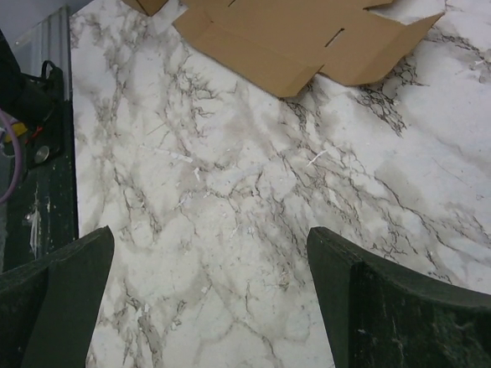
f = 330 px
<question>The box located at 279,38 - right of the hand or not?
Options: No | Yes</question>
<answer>Yes</answer>
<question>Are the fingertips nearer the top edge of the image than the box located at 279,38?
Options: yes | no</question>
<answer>no</answer>
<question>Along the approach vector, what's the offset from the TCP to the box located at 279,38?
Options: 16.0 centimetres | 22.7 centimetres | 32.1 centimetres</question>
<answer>32.1 centimetres</answer>
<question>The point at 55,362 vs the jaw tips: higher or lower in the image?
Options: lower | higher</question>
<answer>lower</answer>
